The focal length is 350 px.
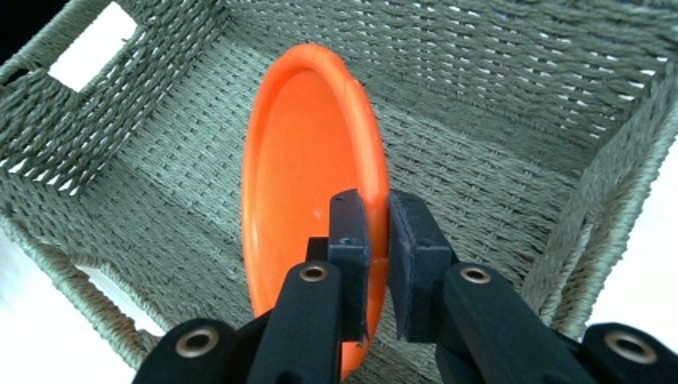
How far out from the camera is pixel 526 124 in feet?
0.870

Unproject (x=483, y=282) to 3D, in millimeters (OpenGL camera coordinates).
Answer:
(28, -17, -66)

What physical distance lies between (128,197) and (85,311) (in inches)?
7.58

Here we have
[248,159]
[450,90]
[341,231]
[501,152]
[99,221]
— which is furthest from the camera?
[99,221]

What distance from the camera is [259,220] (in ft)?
0.760

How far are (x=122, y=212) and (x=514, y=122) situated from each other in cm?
35.1

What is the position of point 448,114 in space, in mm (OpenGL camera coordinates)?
(90, 63, -283)

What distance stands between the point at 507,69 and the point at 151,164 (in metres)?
0.319

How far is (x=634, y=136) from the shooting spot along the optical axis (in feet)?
0.553

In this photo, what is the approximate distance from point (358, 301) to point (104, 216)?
0.335m

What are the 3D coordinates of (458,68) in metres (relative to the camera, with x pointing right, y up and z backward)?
(0.089, 0.093, -0.259)

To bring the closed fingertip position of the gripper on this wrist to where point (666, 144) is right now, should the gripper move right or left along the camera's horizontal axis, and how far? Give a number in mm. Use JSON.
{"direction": "right", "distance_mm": 115}

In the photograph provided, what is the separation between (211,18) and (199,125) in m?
0.119

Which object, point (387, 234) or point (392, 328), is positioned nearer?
point (387, 234)

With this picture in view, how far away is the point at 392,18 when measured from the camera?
0.831ft

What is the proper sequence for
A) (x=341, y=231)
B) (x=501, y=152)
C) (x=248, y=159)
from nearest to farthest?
(x=341, y=231) → (x=248, y=159) → (x=501, y=152)

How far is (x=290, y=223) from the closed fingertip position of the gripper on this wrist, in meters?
0.107

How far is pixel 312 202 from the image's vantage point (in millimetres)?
198

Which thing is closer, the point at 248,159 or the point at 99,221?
the point at 248,159

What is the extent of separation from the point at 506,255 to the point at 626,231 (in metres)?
0.118

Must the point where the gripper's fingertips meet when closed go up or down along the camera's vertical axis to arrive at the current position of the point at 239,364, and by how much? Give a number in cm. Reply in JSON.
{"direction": "down", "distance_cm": 2.2}

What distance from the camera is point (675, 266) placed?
0.701ft

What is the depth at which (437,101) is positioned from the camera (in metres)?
0.290

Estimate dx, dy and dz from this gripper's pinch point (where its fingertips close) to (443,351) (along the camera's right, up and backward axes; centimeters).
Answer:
(1.3, -2.6, 4.1)

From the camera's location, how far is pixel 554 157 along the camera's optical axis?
0.825 feet

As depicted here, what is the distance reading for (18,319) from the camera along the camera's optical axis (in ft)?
1.038
